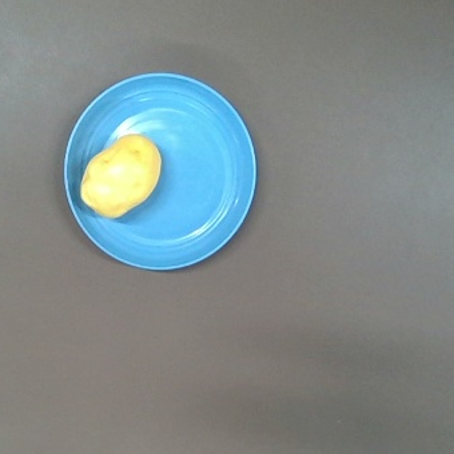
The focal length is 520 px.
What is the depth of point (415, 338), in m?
0.589
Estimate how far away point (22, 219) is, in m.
0.571
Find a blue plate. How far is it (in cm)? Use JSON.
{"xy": [198, 204], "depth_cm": 55.5}
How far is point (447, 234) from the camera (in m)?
0.561
